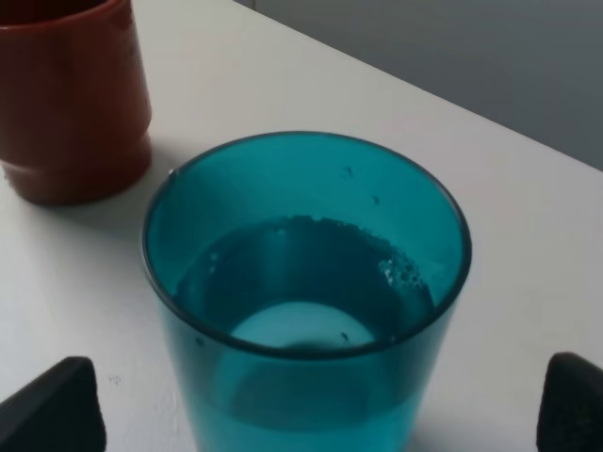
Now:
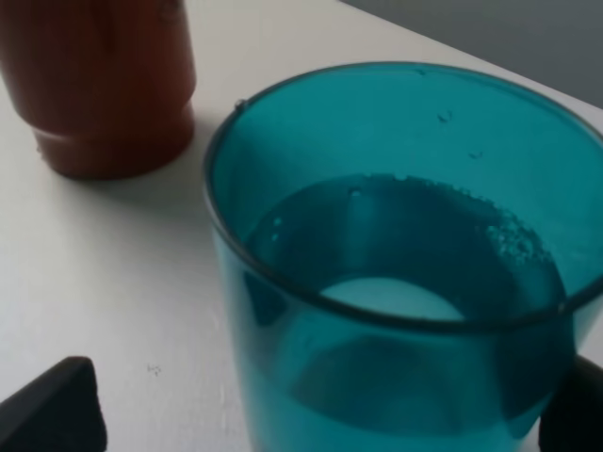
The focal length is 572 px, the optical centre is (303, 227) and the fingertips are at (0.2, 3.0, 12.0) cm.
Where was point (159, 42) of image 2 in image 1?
[116, 85]
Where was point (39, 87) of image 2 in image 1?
[7, 127]
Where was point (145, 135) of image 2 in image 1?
[105, 165]
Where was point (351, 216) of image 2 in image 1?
[276, 251]
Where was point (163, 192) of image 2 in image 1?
[123, 216]
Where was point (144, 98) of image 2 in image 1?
[103, 133]
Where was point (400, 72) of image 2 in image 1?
[311, 140]
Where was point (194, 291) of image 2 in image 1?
[150, 308]
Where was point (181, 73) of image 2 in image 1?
[137, 110]
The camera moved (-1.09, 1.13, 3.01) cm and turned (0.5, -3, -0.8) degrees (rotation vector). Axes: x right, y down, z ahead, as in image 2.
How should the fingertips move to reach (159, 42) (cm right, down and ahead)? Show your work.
Same point in image 1: (116, 85)
Lens distortion: small
Corrected for the turn = (116, 85) rotated by (-0.5, 3, 0.8) degrees = (151, 90)
Disparity in y = 90 - 42 = 48 px
Pixels from centre = 90 - 227 = -137 px
Depth = (focal length · move down - pixels from centre · move ahead) / disparity = (572 · 1.13 - (-137) · 3.01) / 48 = (646.36 - (-412.37)) / 48 = 1058.73 / 48 = 22.1 cm
Right of the camera = (x - centre x) · depth / focal length = (159 - 303) · 22.1 / 572 = -5.6 cm
Down from the camera = (y - centre y) · depth / focal length = (42 - 227) · 22.1 / 572 = -7.1 cm
From the fingertips = (right, down, depth) - fingertips = (-5.6, -7.1, 22.1) - (0.2, 3.0, 12.0) = (-5.8, -10.1, 10.1) cm
Between the fingers? no
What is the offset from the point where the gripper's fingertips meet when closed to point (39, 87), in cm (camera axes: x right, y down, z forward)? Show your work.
Same point in image 1: (7, 127)
Lens distortion: small
Corrected for the turn = (7, 127) rotated by (-0.5, 3, 0.8) degrees = (46, 131)
Disparity in y = 131 - 87 = 44 px
Pixels from centre = 131 - 227 = -96 px
Depth = (focal length · move down - pixels from centre · move ahead) / disparity = (572 · 1.13 - (-96) · 3.01) / 44 = (646.36 - (-288.96)) / 44 = 935.32 / 44 = 21.3 cm
Right of the camera = (x - centre x) · depth / focal length = (39 - 303) · 21.3 / 572 = -9.8 cm
Down from the camera = (y - centre y) · depth / focal length = (87 - 227) · 21.3 / 572 = -5.2 cm
From the fingertips = (right, down, depth) - fingertips = (-9.8, -5.2, 21.3) - (0.2, 3.0, 12.0) = (-10.0, -8.2, 9.3) cm
Between the fingers? no
